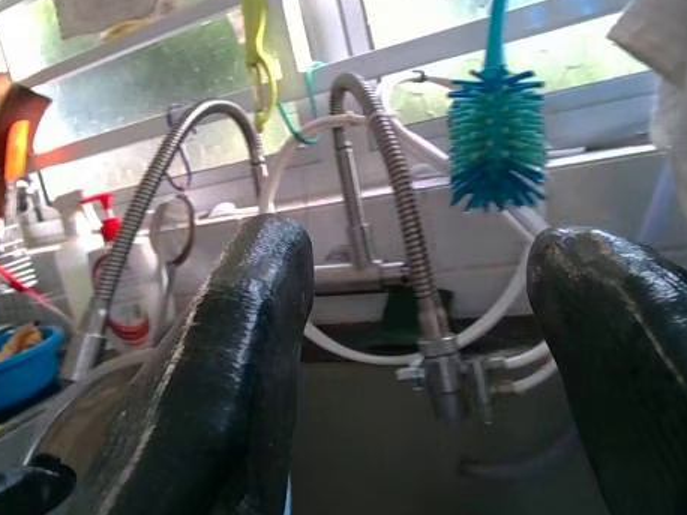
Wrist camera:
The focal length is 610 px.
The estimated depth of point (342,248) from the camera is 58 cm.
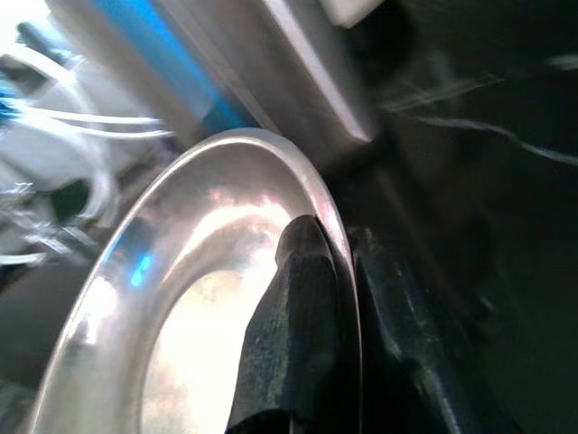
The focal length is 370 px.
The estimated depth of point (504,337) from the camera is 11 cm.
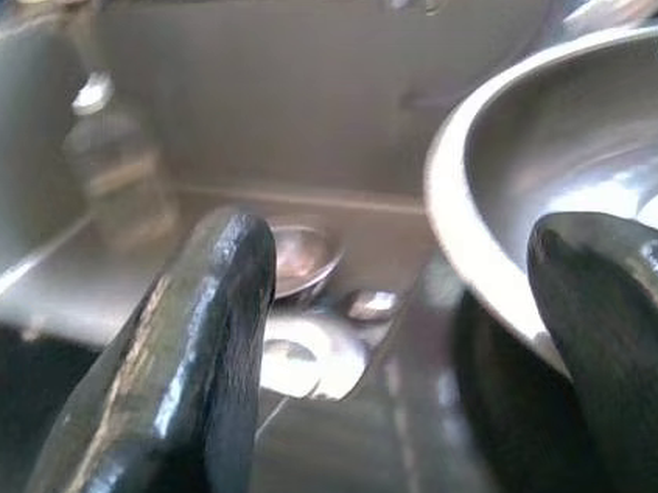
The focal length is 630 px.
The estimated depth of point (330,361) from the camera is 48 cm.
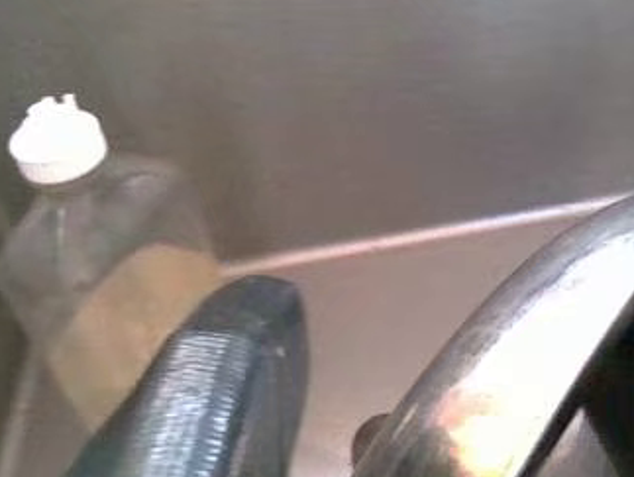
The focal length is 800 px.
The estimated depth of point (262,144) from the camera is 38 cm.
